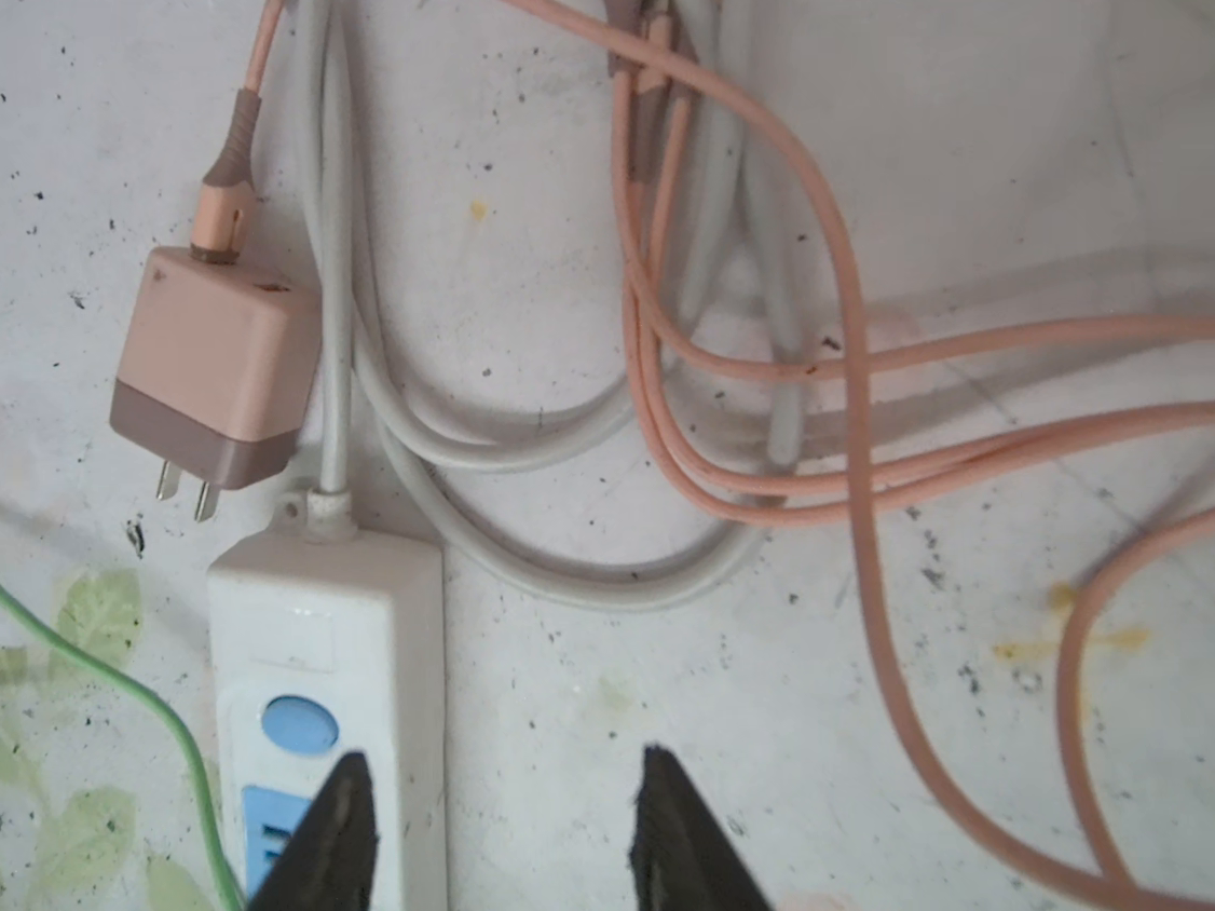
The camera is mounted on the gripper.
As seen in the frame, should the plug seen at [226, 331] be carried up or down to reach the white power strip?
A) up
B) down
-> B) down
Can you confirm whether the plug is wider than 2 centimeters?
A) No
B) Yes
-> B) Yes
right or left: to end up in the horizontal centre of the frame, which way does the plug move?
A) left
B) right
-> B) right
